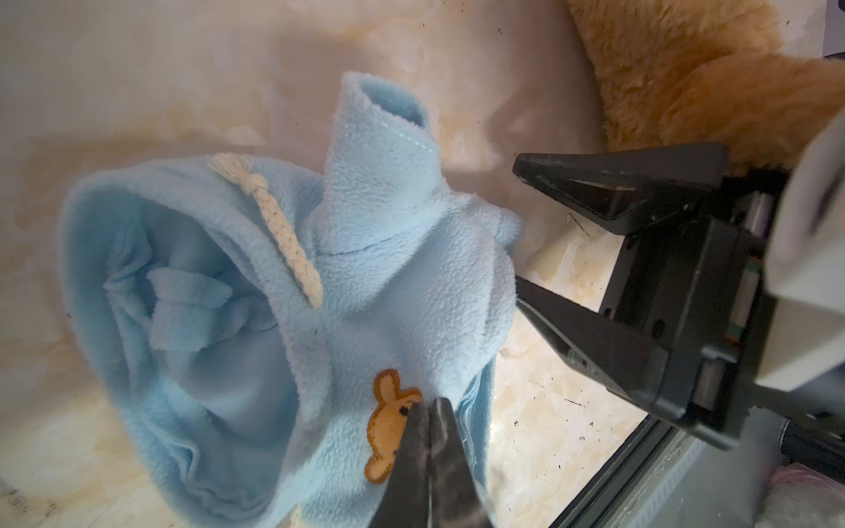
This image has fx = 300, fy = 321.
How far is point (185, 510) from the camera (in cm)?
10.7
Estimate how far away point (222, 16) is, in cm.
11.0
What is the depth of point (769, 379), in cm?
10.4
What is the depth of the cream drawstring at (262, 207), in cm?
10.2
